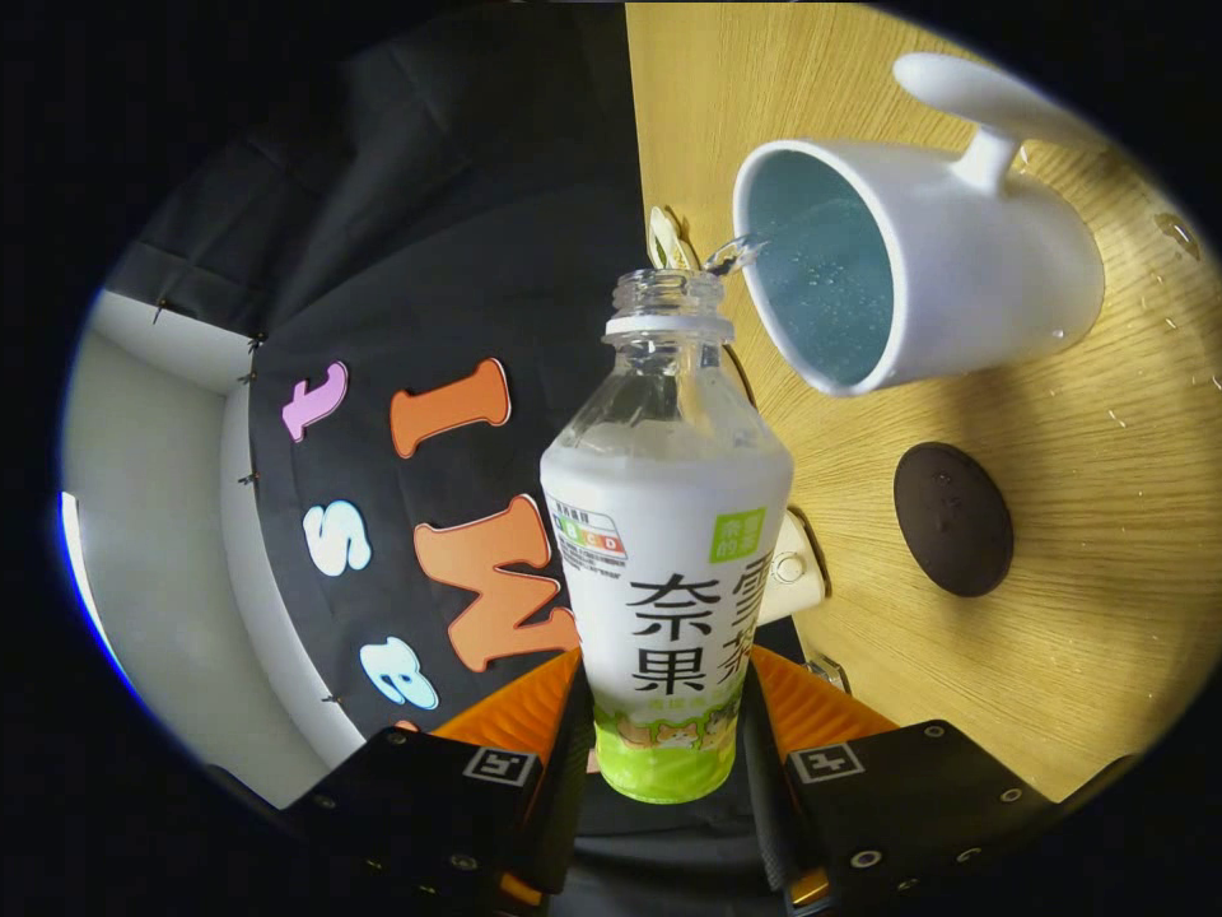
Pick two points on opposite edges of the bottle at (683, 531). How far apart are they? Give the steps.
Physical size ≈ 5.1 cm
Edge pixels: (562, 557), (785, 511)
Apparent size = √((785 - 562)² + (557 - 511)²) = 228 px
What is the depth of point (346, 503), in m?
0.78
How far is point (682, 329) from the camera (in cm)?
8.7
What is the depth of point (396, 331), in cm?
82.1
